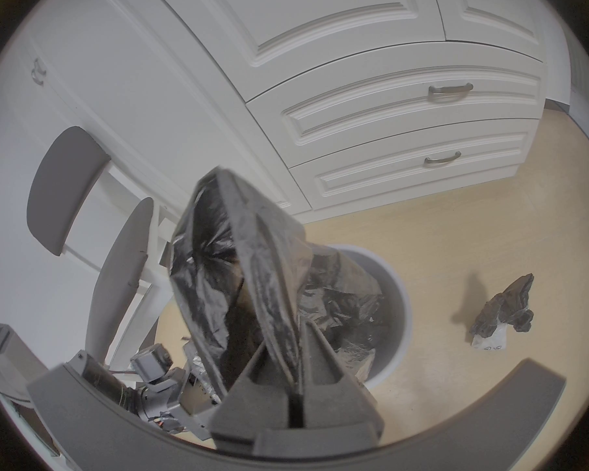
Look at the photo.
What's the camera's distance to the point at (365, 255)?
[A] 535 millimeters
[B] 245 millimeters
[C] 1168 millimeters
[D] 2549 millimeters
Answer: [B] 245 millimeters
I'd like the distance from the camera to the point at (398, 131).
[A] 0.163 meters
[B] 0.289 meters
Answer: [B] 0.289 meters
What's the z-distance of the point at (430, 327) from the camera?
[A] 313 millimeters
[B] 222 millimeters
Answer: [A] 313 millimeters
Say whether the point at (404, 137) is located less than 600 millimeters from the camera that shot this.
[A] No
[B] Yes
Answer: [B] Yes
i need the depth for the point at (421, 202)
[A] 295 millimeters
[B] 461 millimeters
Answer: [B] 461 millimeters
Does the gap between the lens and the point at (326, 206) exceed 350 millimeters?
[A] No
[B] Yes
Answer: [B] Yes
